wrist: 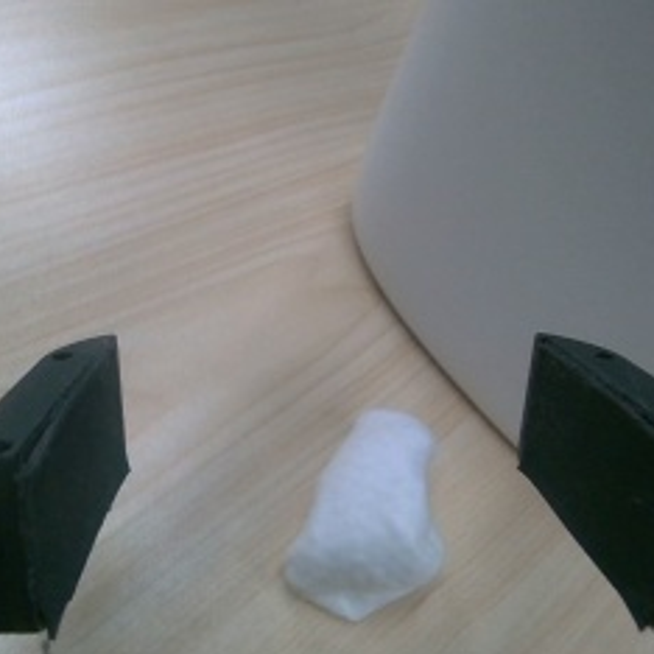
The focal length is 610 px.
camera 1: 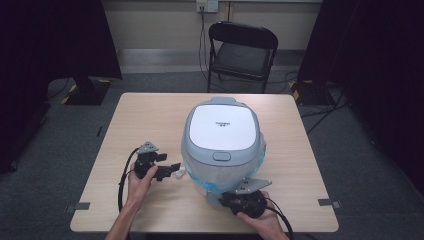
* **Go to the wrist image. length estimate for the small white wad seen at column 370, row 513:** 4.7 centimeters
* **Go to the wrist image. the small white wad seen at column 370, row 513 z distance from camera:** 12.8 centimeters
